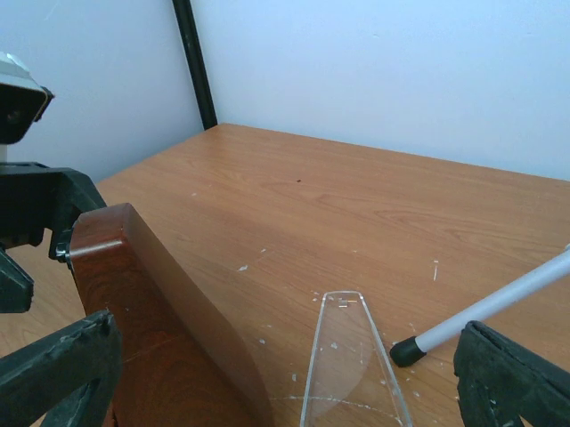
Does the metronome located at (x=165, y=329) lie closer than 200 mm to the tips of the claw? Yes or no?
yes
